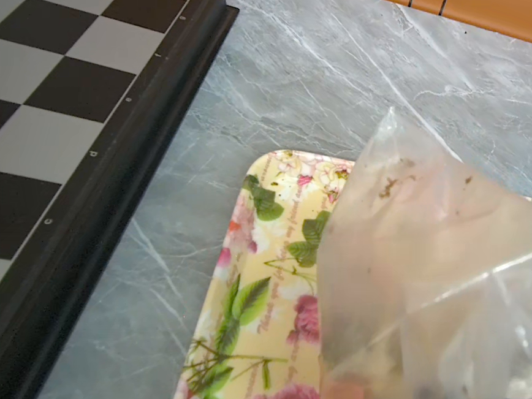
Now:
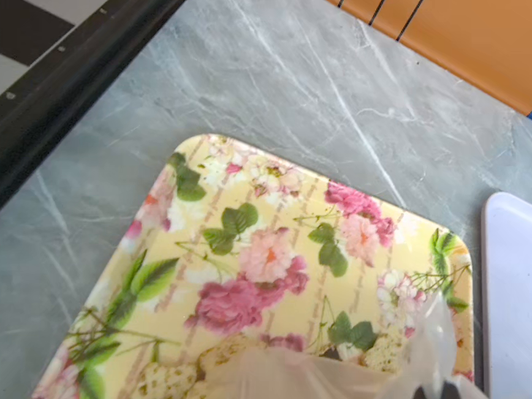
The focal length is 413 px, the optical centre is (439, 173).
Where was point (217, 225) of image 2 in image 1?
[299, 238]
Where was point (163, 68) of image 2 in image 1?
[223, 98]
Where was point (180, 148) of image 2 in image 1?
[251, 170]
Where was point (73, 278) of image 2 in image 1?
[180, 313]
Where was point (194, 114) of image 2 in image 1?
[259, 135]
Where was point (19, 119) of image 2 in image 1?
[104, 173]
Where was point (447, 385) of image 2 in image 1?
moved
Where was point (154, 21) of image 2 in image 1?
[206, 55]
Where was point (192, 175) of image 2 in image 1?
[267, 194]
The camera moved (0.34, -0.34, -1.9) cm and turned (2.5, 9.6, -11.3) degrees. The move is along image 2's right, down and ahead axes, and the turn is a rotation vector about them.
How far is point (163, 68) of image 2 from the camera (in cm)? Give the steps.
In image 1: (223, 98)
Lens distortion: small, but non-square pixels can throw off triangulation
Depth by eye ≈ 27.8 cm
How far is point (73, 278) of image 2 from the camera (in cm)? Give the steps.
In image 1: (180, 313)
Lens distortion: small, but non-square pixels can throw off triangulation
Depth by eye ≈ 19.7 cm
